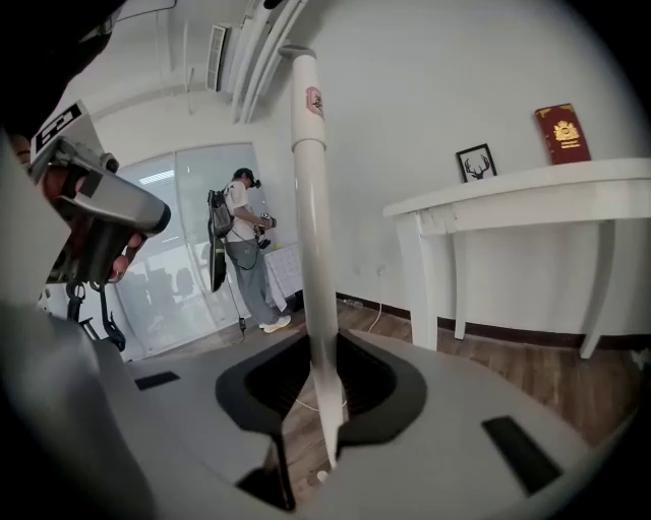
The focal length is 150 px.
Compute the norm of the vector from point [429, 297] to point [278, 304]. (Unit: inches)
52 inches
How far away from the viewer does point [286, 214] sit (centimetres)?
207 centimetres
